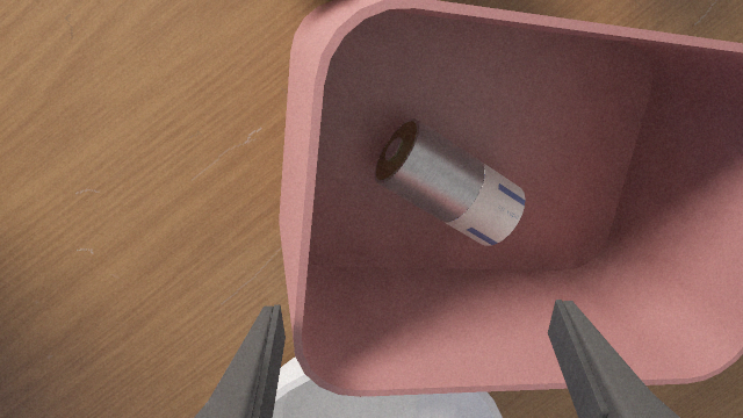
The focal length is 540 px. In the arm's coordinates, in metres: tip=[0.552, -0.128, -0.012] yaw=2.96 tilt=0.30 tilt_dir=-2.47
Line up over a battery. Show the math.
Battery: at (449, 184)
Going straight down, the gripper lands at: (356, 202)
Error right in the picture: about 0.027 m
Error up in the picture: about 0.014 m
Picture right, in the arm's axes = (cos(yaw), sin(yaw)) = (cos(2.96), sin(2.96)) = (-0.984, 0.181)
Picture up, in the arm's axes = (-sin(yaw), cos(yaw)) = (-0.181, -0.984)
Move = error right * picture right + error up * picture up = 0.027 * (-0.984, 0.181) + 0.014 * (-0.181, -0.984) = (-0.029, -0.009) m
New position = tip + move = (0.552, -0.128) + (-0.029, -0.009) = (0.523, -0.137) m
Length of the move = sqrt((-0.029)^2 + (-0.009)^2) = 0.030 m
Lined up before moving (within 0.02 m)? 0.030 >= 0.02, so no
